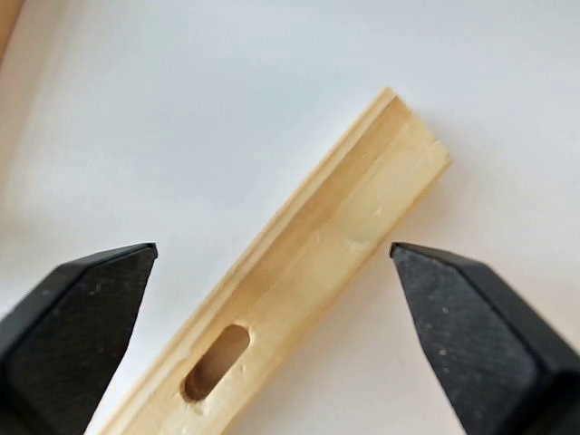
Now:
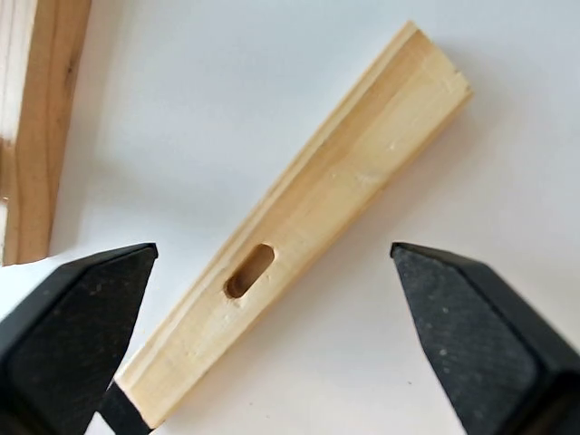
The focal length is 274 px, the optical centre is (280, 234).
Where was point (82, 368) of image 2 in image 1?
on the gripper
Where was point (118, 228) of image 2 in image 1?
hidden
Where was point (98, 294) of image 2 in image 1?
on the gripper
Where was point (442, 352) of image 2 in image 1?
on the gripper
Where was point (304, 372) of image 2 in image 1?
out of view
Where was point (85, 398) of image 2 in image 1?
on the gripper
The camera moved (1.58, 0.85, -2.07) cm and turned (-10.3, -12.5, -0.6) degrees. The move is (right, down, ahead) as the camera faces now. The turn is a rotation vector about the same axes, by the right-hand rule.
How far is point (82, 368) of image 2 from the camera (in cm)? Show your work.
Same point in image 1: it moves with the camera, so can't triangulate
Estimated depth ~ 6.4 cm
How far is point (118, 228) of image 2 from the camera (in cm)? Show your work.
Same point in image 1: hidden, so can't triangulate
Estimated depth ~ 15.6 cm
